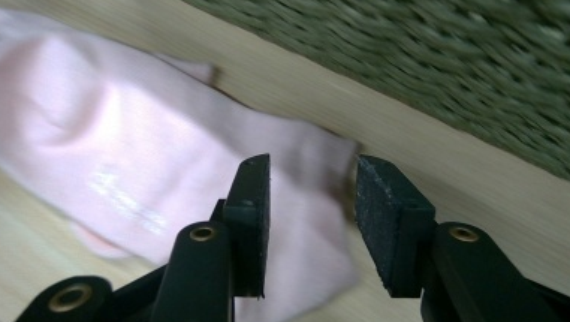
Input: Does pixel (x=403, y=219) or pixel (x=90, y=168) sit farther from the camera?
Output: Pixel (x=90, y=168).
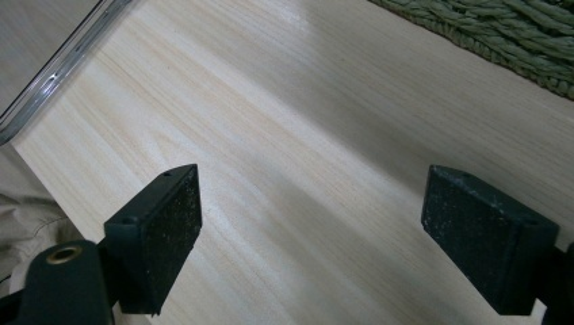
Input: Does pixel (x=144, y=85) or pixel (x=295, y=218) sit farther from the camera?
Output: Pixel (x=144, y=85).
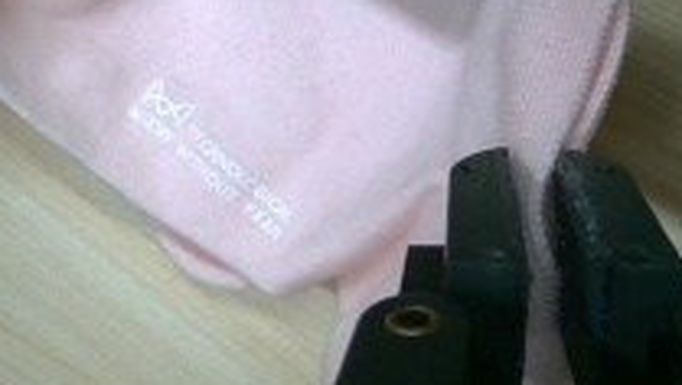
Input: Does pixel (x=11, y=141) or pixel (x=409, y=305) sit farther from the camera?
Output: Pixel (x=11, y=141).
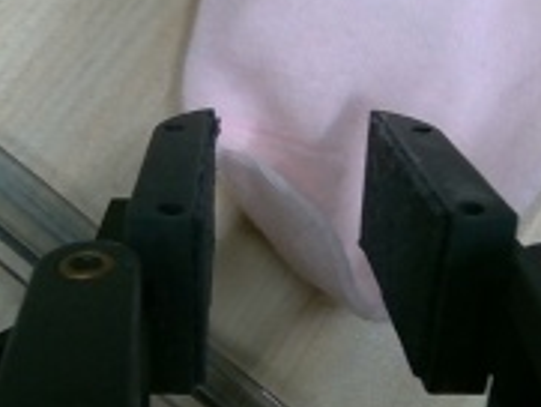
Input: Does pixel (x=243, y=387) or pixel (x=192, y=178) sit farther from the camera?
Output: Pixel (x=243, y=387).
